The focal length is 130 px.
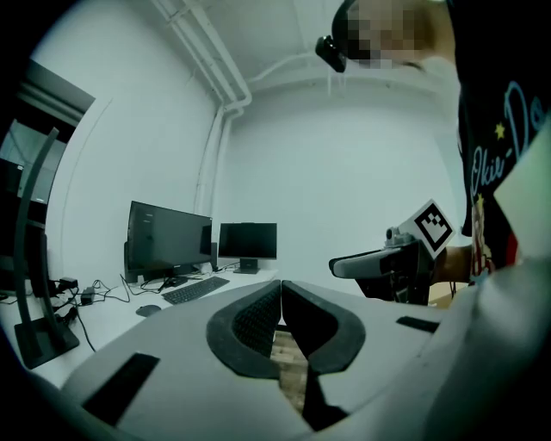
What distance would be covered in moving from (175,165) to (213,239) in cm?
77.5

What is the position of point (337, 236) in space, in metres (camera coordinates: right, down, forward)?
(0.571, 0.160, 1.173)

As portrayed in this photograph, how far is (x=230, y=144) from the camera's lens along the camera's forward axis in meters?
1.57

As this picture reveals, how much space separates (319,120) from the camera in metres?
1.38

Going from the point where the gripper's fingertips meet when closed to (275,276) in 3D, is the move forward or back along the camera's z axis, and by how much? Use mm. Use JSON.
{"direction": "forward", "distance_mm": 1017}

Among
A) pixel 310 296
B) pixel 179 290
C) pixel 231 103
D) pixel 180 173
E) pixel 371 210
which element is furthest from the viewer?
pixel 231 103

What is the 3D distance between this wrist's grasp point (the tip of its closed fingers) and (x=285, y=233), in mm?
1172

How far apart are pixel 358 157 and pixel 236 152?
146.8 centimetres

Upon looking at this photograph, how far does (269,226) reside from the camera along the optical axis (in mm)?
1157

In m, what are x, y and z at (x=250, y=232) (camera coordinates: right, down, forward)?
(-0.245, 0.120, 1.154)

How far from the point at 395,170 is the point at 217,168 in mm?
2018

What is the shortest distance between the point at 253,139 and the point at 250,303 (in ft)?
6.03

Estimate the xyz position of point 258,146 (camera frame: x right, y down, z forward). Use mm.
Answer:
(-241, -907, 1483)

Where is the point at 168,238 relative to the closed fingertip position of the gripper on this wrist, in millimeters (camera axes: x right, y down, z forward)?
(-678, 60, 542)

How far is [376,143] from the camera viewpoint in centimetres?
117.7

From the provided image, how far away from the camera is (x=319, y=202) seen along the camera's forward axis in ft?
4.10

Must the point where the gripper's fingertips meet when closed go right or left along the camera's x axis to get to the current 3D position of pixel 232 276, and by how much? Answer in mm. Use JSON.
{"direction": "left", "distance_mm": 359}

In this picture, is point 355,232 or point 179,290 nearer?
point 179,290

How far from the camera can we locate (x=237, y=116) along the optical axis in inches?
59.81

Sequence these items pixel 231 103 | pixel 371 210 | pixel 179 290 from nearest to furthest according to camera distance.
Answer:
pixel 179 290, pixel 371 210, pixel 231 103

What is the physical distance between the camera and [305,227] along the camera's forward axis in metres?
1.25

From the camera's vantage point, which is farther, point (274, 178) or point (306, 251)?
point (274, 178)

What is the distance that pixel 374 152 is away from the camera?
3.859 feet

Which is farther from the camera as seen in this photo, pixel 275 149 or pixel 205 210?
pixel 275 149

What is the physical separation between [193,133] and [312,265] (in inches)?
69.96

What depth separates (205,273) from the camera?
923 mm

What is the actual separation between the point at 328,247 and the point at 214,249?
1.09 metres
